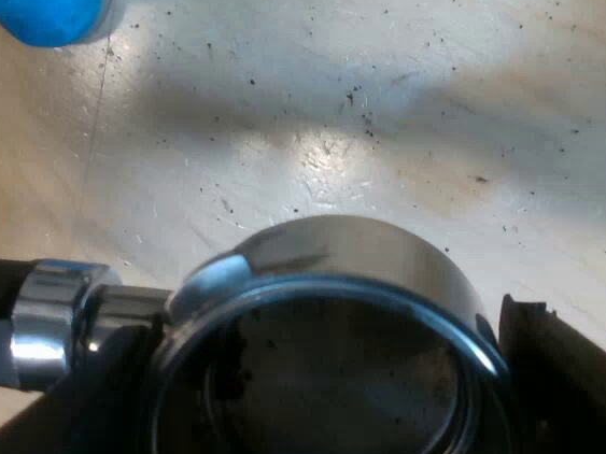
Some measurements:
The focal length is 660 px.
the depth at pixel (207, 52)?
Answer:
around 239 millimetres
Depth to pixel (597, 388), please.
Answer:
around 82 millimetres
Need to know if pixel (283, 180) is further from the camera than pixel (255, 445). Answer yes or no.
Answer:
yes
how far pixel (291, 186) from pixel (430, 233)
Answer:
around 54 millimetres
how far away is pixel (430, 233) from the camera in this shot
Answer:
around 232 millimetres
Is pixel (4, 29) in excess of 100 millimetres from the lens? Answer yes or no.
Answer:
yes
